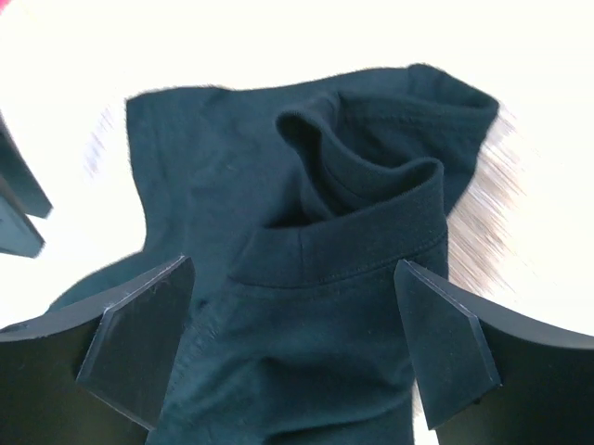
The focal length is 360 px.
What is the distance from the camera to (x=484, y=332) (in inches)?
3.10

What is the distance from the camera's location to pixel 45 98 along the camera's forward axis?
291 millimetres

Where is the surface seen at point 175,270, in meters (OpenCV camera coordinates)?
(-0.043, 0.017, 0.128)

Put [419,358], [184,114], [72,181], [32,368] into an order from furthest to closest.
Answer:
1. [72,181]
2. [184,114]
3. [419,358]
4. [32,368]

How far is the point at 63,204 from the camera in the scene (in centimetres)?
28.9

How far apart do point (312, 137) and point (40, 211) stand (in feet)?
0.702

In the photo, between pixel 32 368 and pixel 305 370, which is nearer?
pixel 32 368

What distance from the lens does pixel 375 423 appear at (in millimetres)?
183

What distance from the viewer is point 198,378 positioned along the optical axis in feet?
0.681

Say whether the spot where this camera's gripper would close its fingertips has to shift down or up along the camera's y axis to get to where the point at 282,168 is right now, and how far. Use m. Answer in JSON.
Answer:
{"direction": "up", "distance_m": 0.047}

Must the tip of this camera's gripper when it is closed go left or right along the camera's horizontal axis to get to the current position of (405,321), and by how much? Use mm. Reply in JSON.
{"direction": "right", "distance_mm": 43}

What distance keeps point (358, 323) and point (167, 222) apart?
14.6cm

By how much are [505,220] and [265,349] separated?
13.3cm

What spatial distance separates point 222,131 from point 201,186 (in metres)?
0.037

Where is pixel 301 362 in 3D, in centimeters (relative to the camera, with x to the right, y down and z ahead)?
(0.1, 7.2, 18.4)

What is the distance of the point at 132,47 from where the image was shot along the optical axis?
0.832 feet

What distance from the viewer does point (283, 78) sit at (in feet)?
0.692

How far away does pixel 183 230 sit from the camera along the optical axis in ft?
0.769

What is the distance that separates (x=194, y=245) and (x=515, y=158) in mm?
180

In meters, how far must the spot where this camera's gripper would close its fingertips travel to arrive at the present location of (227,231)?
0.075

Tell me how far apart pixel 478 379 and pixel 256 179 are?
15.5cm

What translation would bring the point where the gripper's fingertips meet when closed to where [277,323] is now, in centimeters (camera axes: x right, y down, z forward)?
(-0.7, 3.1, 2.6)

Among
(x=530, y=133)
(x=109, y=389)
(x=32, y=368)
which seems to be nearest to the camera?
(x=32, y=368)

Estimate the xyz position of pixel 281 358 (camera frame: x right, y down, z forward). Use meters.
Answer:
(-0.009, 0.070, 0.186)

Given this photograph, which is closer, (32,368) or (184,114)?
(32,368)

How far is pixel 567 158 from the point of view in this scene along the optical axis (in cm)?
16.1

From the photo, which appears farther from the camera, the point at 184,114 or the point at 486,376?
the point at 184,114
